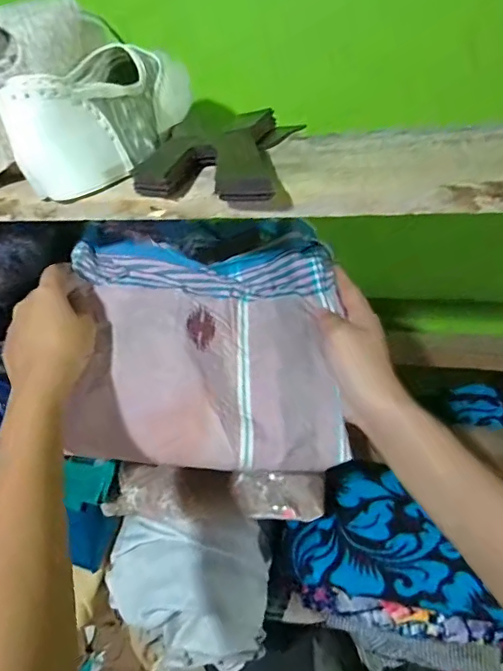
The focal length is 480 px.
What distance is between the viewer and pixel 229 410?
370mm

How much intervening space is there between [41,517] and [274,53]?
27.57 inches

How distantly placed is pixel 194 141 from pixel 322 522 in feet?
1.23

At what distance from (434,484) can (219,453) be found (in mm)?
152

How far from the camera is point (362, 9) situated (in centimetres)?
60.8

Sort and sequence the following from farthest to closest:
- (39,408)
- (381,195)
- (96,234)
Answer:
(96,234), (381,195), (39,408)

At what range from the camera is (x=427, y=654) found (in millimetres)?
478

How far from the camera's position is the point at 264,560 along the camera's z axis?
0.51 m

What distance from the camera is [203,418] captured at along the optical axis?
36.1cm

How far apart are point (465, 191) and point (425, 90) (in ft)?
1.16

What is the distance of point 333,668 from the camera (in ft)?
2.20

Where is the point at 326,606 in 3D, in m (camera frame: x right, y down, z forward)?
(0.078, 0.285, 0.497)

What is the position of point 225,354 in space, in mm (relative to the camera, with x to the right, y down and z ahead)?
(-23, 17, 397)

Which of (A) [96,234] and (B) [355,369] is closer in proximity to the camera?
(B) [355,369]

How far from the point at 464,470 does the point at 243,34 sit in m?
0.68

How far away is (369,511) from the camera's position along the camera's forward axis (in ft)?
1.57

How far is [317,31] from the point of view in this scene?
0.66 meters

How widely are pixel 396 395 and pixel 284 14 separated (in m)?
0.59

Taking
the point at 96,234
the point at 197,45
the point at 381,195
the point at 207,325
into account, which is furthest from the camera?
the point at 197,45

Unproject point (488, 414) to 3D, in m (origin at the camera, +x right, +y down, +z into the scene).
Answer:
(0.254, 0.087, 0.534)

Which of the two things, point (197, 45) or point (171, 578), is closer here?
point (171, 578)

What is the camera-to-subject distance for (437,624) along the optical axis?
1.449ft

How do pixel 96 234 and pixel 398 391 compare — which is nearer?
pixel 398 391
